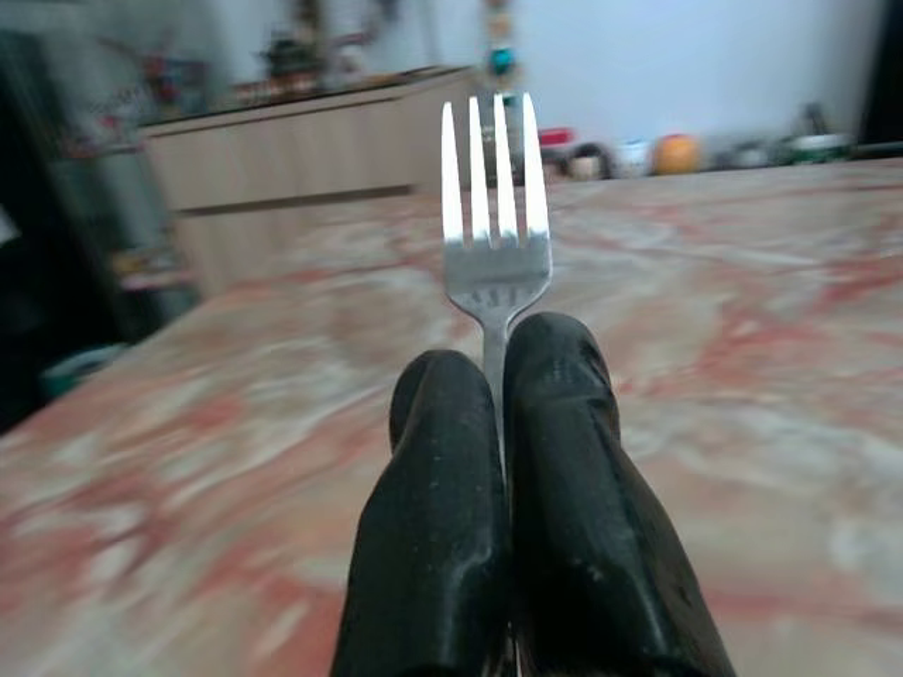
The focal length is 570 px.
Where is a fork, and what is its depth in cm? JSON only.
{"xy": [497, 275], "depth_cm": 11.9}
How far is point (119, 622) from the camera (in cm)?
25.0
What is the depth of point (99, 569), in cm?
28.1
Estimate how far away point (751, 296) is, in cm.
44.3
